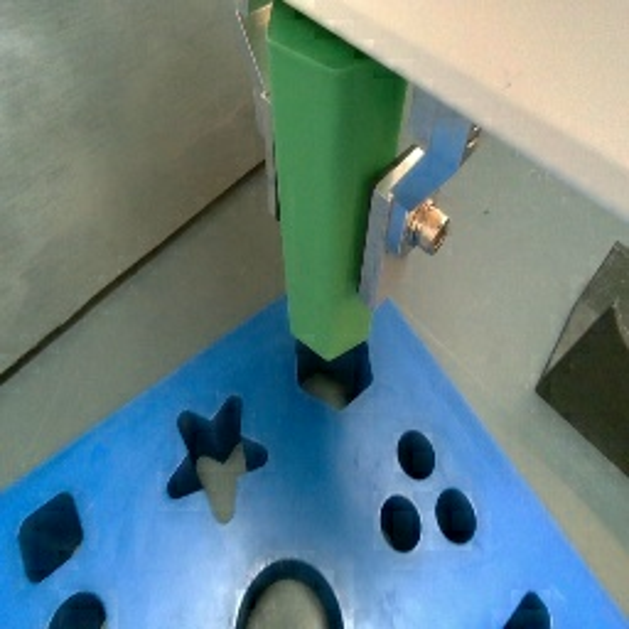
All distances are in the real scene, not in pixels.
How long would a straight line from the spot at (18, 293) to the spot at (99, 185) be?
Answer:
~72 mm.
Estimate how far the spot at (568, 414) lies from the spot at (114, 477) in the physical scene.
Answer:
~270 mm.
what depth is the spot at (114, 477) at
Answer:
~172 mm.
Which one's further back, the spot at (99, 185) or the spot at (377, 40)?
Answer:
The spot at (99, 185).
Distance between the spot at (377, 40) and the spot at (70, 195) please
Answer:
~243 mm.
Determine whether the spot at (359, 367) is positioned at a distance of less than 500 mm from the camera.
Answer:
Yes.
